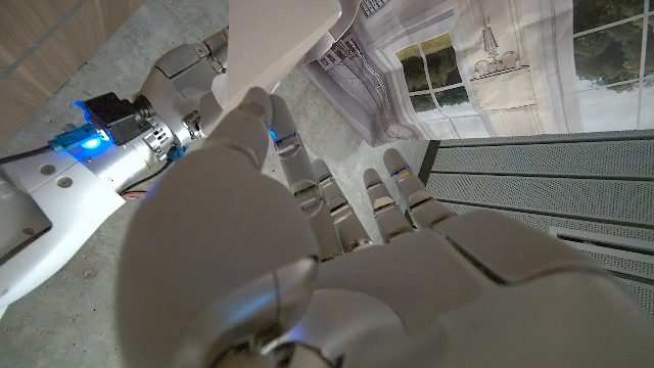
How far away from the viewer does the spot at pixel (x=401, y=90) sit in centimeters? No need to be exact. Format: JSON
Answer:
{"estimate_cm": 73}
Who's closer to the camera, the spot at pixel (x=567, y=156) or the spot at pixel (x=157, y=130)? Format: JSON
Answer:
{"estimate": "spot at pixel (x=157, y=130)"}
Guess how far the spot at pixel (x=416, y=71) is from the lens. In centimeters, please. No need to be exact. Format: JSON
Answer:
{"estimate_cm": 65}
